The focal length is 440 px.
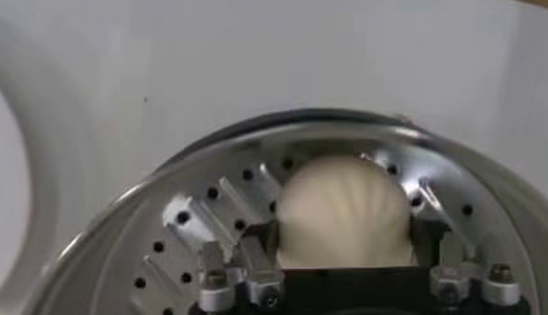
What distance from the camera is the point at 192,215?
10.59 inches

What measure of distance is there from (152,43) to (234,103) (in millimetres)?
89

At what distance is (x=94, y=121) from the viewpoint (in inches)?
16.25

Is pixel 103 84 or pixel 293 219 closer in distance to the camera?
pixel 293 219

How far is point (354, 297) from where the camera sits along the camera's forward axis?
5.79 inches

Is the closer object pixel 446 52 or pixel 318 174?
pixel 318 174

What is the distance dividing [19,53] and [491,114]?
16.91 inches

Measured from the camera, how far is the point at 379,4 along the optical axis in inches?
14.98

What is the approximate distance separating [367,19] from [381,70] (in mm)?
49

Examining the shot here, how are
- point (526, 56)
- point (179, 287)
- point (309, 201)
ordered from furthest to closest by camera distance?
point (526, 56) → point (179, 287) → point (309, 201)

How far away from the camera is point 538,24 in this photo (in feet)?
1.23

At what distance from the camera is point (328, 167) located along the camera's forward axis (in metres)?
0.24

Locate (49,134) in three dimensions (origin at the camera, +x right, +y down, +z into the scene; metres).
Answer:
(-0.197, -0.021, 0.416)

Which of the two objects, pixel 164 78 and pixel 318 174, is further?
pixel 164 78

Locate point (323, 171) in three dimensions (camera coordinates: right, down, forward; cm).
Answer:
(2.8, 0.8, 23.8)

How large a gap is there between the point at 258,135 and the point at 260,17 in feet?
0.75

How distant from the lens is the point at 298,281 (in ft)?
0.52

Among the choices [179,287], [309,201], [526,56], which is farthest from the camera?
[526,56]

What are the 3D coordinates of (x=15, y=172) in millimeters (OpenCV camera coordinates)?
(-216, 12, 400)

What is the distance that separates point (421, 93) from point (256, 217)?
21.7 centimetres

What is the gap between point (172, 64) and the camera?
40.1cm

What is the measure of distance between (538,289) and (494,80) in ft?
0.69

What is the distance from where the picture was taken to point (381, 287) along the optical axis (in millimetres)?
148
